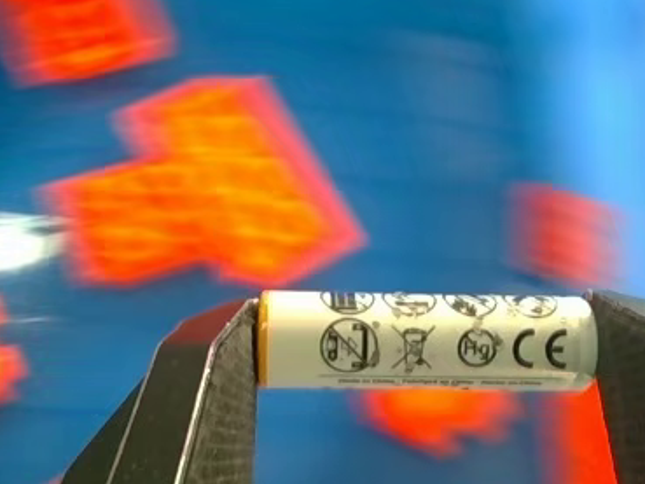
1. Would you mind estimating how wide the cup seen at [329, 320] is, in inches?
no cup in view
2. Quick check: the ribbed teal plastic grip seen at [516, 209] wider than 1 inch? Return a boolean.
no ribbed teal plastic grip visible
3. Not the length, the width: how wide is the battery seen at [427, 341], in inches?
0.5 inches
